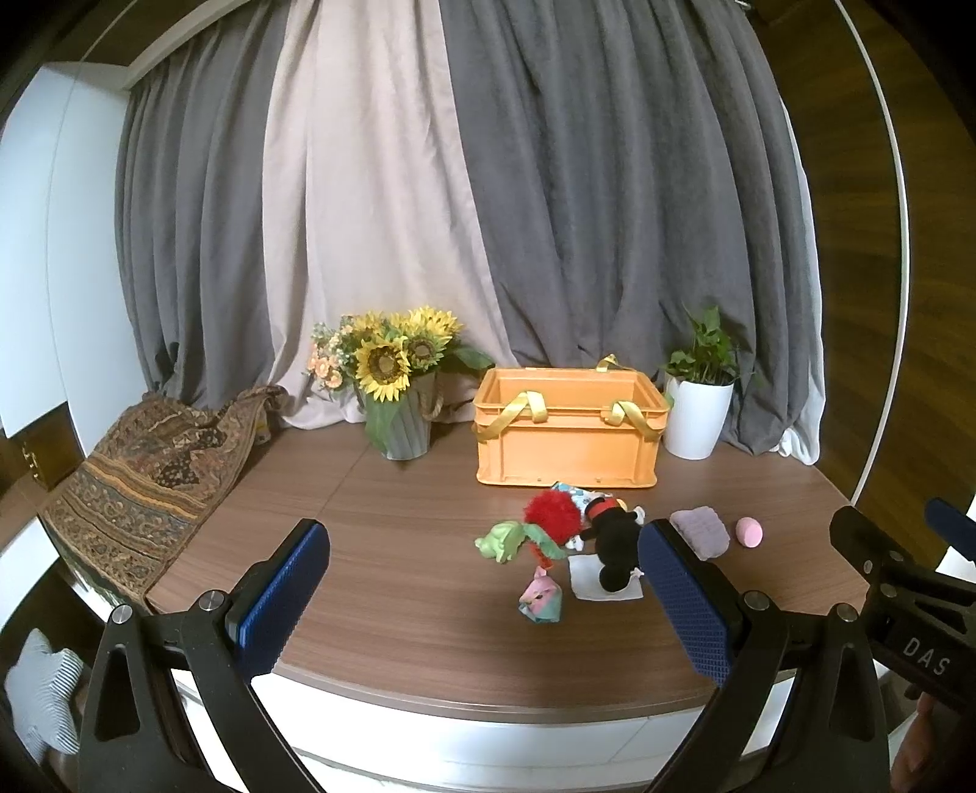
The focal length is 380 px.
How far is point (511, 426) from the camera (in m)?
0.538
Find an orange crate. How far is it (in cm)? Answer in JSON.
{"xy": [568, 455], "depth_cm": 55.5}
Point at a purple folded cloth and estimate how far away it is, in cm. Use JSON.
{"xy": [702, 531], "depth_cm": 39.5}
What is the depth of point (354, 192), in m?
0.606
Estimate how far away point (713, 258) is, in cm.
56.1
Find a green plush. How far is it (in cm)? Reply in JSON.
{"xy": [501, 540], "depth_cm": 41.7}
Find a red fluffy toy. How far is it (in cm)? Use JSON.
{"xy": [552, 516], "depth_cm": 42.8}
